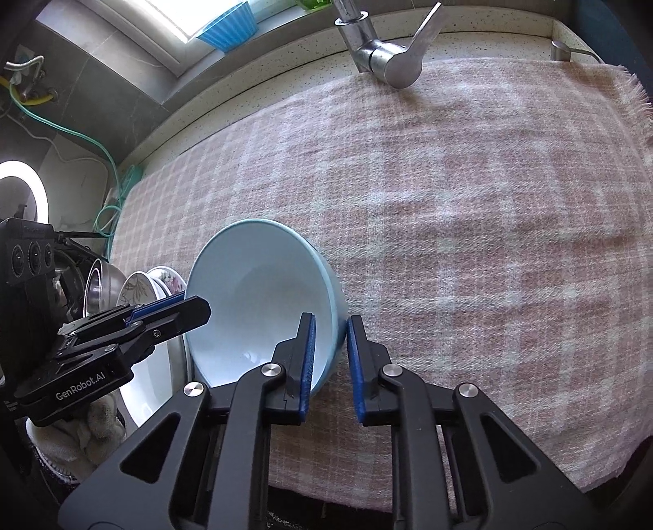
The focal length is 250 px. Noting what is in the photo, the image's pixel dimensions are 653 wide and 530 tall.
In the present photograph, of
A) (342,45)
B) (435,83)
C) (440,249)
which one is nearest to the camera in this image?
(440,249)

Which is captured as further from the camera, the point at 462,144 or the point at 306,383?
the point at 462,144

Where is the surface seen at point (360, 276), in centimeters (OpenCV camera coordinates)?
(2.3, 1.2, 17.3)

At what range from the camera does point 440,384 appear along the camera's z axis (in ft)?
0.441

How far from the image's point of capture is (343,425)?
15.0cm

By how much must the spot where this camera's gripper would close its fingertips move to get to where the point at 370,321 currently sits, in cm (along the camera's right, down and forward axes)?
(2.8, 0.6, 3.3)

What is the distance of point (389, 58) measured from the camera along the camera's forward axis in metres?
0.161

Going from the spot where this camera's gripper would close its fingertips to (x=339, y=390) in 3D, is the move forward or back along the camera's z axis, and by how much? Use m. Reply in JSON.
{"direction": "forward", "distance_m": 0.029}

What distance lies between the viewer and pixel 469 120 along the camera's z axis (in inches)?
6.45

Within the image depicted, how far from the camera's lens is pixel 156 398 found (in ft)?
0.685

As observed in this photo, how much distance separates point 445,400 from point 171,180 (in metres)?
0.432

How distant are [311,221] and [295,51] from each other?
0.324m

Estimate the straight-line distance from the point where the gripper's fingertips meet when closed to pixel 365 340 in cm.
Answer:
3.4

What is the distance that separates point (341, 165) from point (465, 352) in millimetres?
171

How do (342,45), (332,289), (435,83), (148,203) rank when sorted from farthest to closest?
1. (148,203)
2. (342,45)
3. (435,83)
4. (332,289)

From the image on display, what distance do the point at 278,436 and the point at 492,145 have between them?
291 millimetres

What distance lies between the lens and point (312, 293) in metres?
0.141

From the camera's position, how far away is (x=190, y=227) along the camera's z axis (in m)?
0.268

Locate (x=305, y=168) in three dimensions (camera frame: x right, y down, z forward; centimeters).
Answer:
(-2.0, -8.1, 21.6)

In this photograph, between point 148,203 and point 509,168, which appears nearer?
point 509,168

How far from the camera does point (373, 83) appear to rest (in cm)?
21.7

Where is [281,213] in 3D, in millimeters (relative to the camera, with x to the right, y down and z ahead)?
(-40, -40, 214)

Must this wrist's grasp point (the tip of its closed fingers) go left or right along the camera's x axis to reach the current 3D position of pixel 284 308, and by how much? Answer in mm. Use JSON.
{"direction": "left", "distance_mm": 29}

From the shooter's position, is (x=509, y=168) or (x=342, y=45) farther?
(x=342, y=45)

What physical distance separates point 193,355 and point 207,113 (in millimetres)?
492

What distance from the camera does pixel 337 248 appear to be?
18.4 cm

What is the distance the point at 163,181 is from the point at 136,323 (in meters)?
0.341
